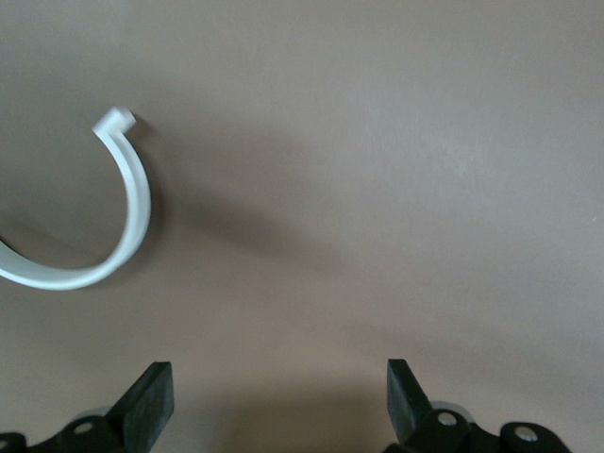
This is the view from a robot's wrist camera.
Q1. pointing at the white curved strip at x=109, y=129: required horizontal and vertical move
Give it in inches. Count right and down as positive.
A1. [-5.6, -5.1]

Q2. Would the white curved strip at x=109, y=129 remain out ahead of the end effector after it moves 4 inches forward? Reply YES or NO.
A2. YES.

